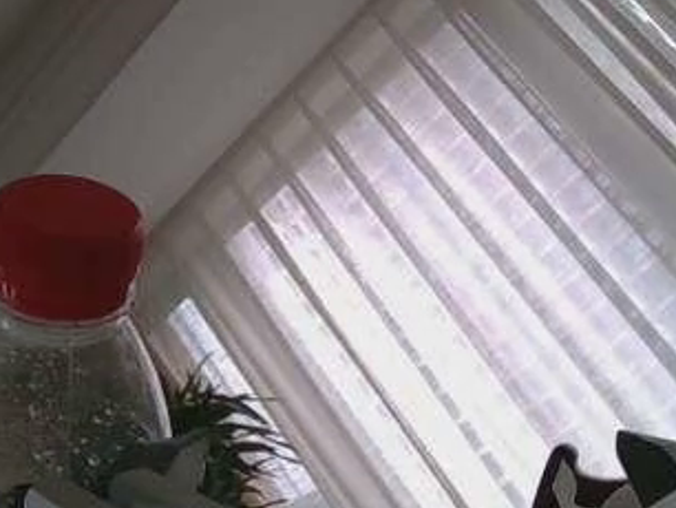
Checking: how far is pixel (403, 323) from my camera right now?
(1) 4.93m (2) 1.53m (3) 2.75m
(3)
Find the depth of pixel (191, 281).
(1) 12.73m (2) 3.16m (3) 6.34m (4) 1.57m
(2)
Let me know the depth of pixel (210, 164).
(1) 2.89m (2) 5.81m
(1)
Find the depth of pixel (546, 107).
(1) 2.55m (2) 0.94m (3) 1.55m (4) 0.57m
(1)
What is the true 3D distance from pixel (546, 107) to pixel (372, 127)?
(1) 0.58m (2) 1.19m (3) 2.45m (4) 5.05m
(1)
Judging from the image, how far is pixel (403, 323) from pixel (191, 281)?
(1) 0.85m (2) 0.50m
(1)
How far away from the viewer does pixel (308, 131) sit?
(1) 1.75m (2) 1.05m (3) 2.93m (4) 4.91m
(3)
Please determine how far apart pixel (308, 131) and pixel (210, 164) are.
(1) 0.14m (2) 0.22m (3) 0.34m
(3)
